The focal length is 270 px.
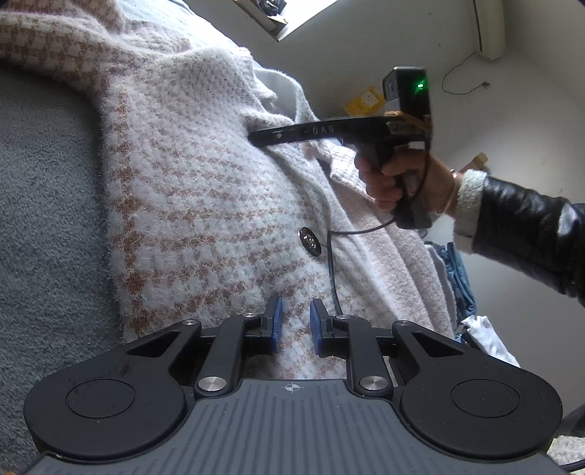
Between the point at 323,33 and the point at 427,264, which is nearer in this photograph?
the point at 427,264

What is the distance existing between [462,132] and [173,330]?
7.619ft

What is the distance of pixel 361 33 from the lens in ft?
4.365

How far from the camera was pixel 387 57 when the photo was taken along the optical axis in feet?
5.043

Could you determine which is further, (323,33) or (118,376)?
(323,33)

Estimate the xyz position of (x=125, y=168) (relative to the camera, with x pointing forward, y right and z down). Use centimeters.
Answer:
(10.6, -7.8, -3.3)

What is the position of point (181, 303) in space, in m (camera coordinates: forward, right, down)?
(0.110, -0.049, 0.027)

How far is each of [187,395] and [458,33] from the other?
8.628 ft

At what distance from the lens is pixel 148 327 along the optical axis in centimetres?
9.2

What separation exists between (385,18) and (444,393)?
1992mm

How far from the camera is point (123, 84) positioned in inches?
4.71

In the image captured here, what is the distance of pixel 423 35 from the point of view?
4.669 ft

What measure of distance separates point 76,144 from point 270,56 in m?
1.573

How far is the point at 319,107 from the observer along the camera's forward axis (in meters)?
1.722

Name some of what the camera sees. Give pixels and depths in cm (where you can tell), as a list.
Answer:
- grey blanket [40,219]
- black sleeve [527,227]: 23.3 cm
- cardigan [205,204]
- black cable [331,270]

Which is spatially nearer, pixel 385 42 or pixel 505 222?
pixel 505 222

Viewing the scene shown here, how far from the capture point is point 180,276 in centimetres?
11.4

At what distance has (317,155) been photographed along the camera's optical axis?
400 millimetres
